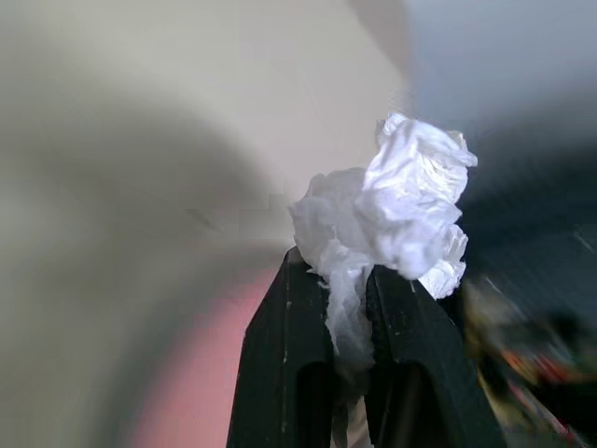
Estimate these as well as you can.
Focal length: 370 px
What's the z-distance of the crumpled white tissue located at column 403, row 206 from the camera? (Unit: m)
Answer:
Close to 0.080 meters.
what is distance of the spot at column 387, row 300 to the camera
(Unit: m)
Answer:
Roughly 0.066 meters from the viewpoint.
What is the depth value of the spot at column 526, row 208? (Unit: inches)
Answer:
It's 34.1 inches away.
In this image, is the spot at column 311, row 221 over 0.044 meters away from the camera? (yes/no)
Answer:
yes
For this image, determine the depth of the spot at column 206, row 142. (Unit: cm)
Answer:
Depth: 21.5 centimeters.
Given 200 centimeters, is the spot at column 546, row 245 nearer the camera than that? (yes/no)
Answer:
yes
